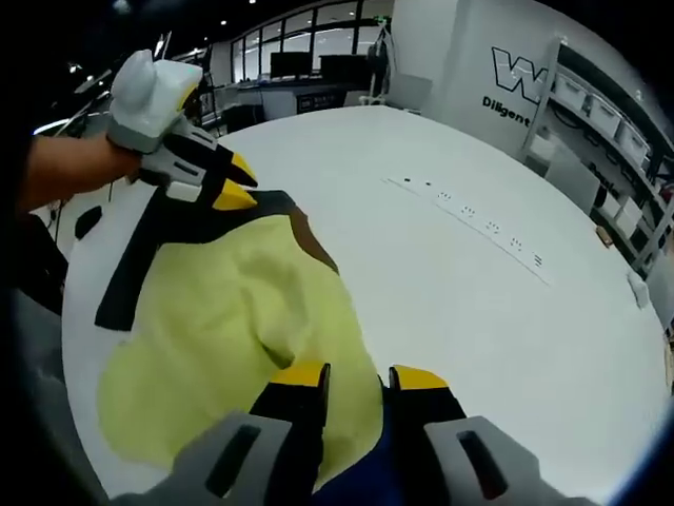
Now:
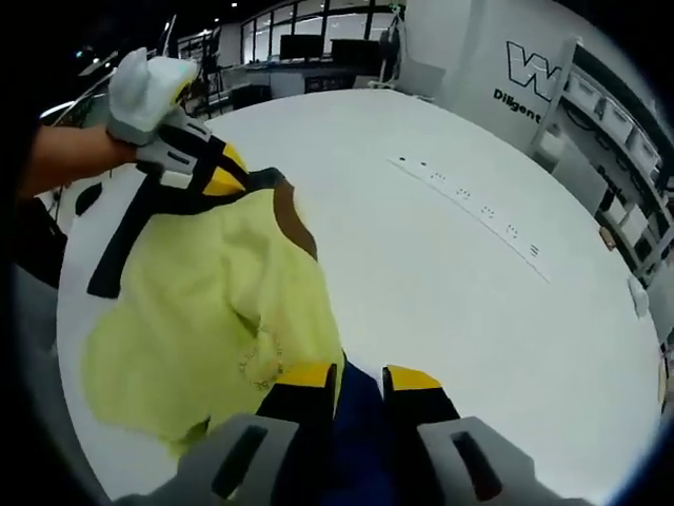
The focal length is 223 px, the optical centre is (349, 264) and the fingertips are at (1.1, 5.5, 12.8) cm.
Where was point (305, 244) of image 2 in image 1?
[329, 263]
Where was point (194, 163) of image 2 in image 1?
[202, 175]
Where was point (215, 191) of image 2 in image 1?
[226, 205]
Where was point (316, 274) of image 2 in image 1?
[341, 303]
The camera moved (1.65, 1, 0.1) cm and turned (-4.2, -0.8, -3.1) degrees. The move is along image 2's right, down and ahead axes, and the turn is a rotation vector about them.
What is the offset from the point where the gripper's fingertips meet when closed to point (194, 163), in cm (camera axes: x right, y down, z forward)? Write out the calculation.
Same point in image 1: (202, 175)
Lens distortion: too large to triangulate
Depth by eye: about 15.7 cm
Right of the camera: about -14.8 cm
Down from the camera: about -9.5 cm
Offset = (right, down, depth) - fingertips = (-14.8, -9.5, 15.7) - (1.1, 5.5, 12.8) = (-15.9, -15.0, 2.9) cm
Is that point where the fingertips would close? no
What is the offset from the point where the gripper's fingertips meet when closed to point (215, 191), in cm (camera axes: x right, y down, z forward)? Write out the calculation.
Same point in image 1: (226, 205)
Lens distortion: too large to triangulate
Depth by eye: about 18.6 cm
Right of the camera: about -13.6 cm
Down from the camera: about -7.4 cm
Offset = (right, down, depth) - fingertips = (-13.6, -7.4, 18.6) - (1.1, 5.5, 12.8) = (-14.7, -12.9, 5.8) cm
Is that point where the fingertips would close? no
